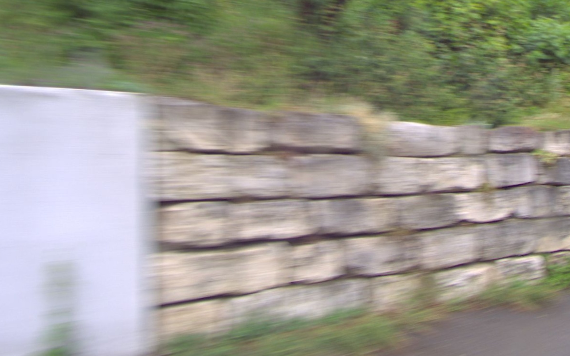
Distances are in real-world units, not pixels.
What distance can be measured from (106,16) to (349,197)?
2.62 meters

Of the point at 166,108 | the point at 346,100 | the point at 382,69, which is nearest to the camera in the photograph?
the point at 166,108

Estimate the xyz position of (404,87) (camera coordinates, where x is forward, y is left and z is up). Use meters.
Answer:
(5.22, -1.35, 0.99)

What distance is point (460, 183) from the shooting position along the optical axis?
4.60m

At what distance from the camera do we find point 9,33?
13.1 ft

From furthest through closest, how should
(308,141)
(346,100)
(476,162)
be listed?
(476,162) > (346,100) > (308,141)

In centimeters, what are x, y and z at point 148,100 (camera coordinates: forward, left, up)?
(312, 88, 48)

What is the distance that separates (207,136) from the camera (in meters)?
3.36

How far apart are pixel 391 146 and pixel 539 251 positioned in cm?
218

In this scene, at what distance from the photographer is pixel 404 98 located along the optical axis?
5.18 metres

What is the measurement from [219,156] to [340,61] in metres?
2.18

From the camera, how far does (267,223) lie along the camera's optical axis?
3536 mm

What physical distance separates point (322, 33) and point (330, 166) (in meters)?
1.87

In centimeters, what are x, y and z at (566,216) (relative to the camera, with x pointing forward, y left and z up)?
(518, -321, -43)

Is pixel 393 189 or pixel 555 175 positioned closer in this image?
pixel 393 189

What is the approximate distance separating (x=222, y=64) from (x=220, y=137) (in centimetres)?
134

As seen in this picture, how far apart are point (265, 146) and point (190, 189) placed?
80cm

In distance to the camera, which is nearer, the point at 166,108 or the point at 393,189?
the point at 166,108

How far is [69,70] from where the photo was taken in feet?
11.2

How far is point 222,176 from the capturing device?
133 inches

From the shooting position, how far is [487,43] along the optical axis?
618 cm

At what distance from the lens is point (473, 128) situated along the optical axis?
15.3 feet

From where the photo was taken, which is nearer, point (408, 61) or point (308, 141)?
point (308, 141)
